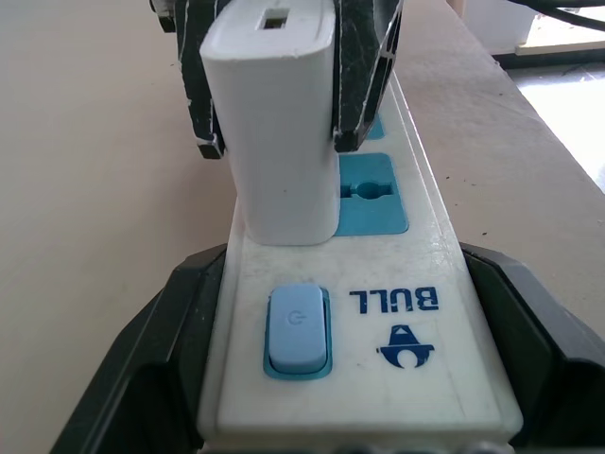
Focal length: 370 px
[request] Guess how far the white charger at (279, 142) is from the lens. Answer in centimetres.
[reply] 6.9 cm
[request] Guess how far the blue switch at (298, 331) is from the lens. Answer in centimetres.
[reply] 7.4 cm
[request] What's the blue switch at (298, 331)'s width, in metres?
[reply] 0.011 m
